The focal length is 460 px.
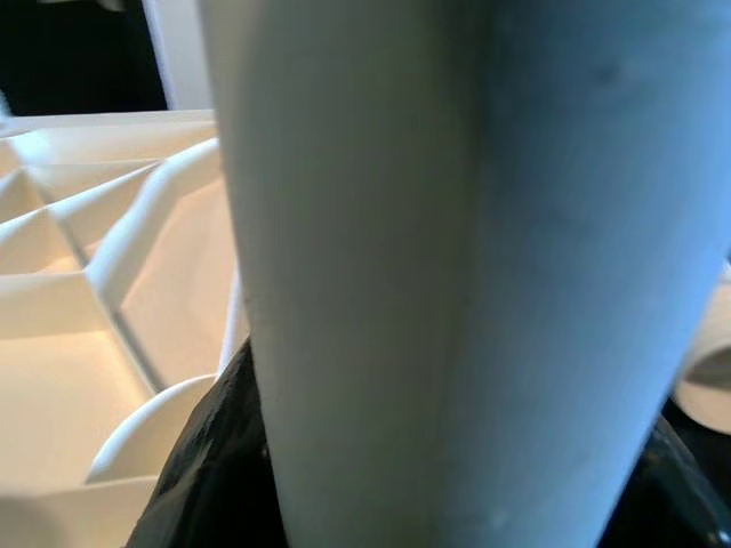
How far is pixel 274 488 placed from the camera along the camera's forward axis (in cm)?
6.1

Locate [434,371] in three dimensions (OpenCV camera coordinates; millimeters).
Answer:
(7, 11, 49)

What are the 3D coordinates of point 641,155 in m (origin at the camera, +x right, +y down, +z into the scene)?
(0.025, -0.010, 0.041)

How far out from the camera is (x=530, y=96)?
0.128 ft

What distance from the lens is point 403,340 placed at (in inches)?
1.91

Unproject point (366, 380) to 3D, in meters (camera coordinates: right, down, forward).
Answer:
(0.000, 0.013, 0.052)

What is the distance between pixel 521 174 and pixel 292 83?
0.022 meters

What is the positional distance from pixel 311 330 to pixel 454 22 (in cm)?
3.3

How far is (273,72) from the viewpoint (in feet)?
0.127

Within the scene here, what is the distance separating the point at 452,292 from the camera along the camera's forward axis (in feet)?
0.150

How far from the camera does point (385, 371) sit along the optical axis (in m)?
0.051

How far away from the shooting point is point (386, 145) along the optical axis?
42 millimetres

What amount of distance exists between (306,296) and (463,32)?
2.9 cm

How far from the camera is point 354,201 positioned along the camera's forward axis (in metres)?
0.044

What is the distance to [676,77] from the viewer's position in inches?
1.54

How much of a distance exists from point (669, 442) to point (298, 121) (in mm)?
63

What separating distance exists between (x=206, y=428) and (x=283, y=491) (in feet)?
0.044
